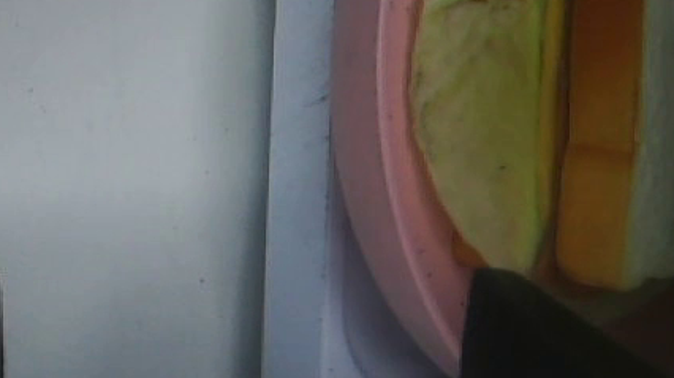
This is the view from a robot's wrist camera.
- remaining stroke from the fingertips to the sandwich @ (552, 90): 4.7 inches
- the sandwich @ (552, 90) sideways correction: right 3.8 inches
